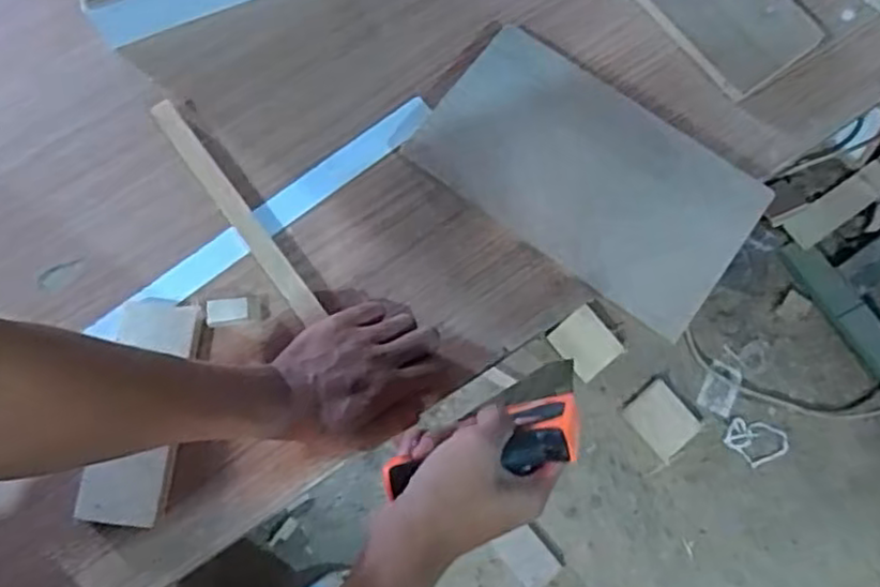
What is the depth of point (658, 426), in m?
1.298
